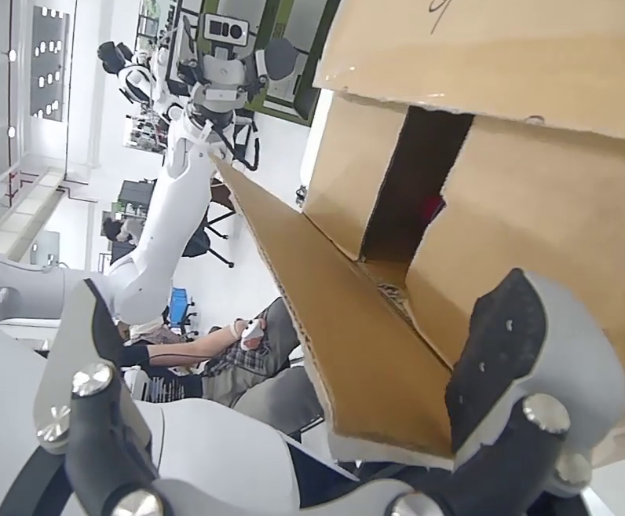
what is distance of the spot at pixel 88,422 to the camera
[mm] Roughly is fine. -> 71 millimeters.
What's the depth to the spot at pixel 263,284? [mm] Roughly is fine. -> 2781 millimeters or so.
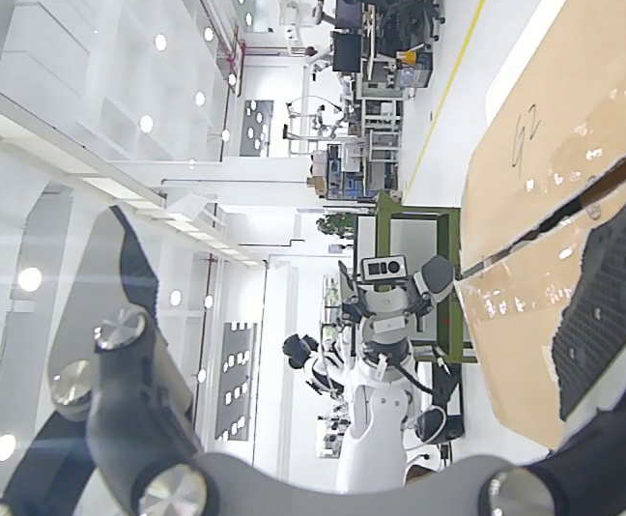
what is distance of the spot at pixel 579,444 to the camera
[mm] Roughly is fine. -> 64 millimeters.
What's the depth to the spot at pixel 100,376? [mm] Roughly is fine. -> 83 millimeters or so.
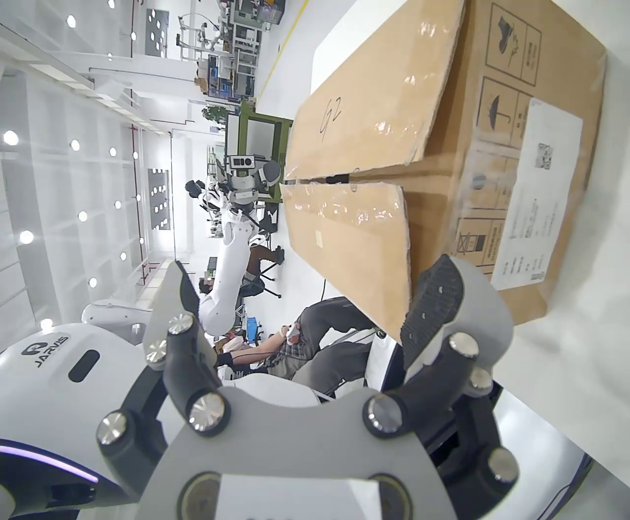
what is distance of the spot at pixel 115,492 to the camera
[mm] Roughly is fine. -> 299 millimeters.
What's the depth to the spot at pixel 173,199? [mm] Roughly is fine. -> 6201 millimeters or so.
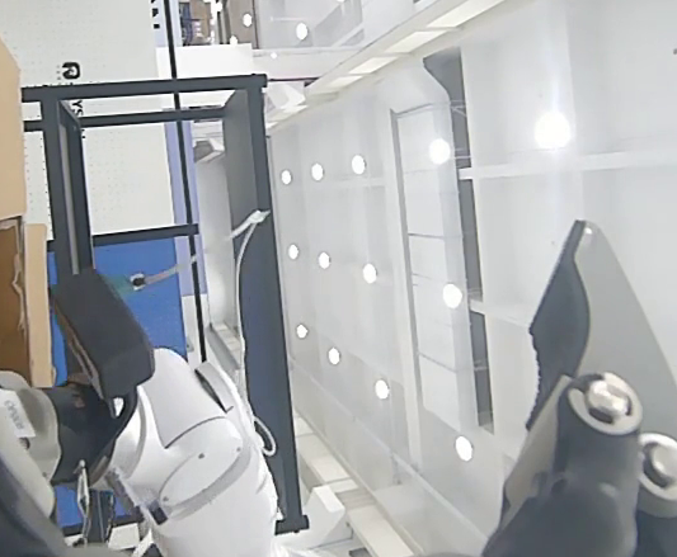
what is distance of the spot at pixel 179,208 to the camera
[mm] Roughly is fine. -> 3229 millimeters.
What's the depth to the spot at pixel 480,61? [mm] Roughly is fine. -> 4509 millimeters or so.
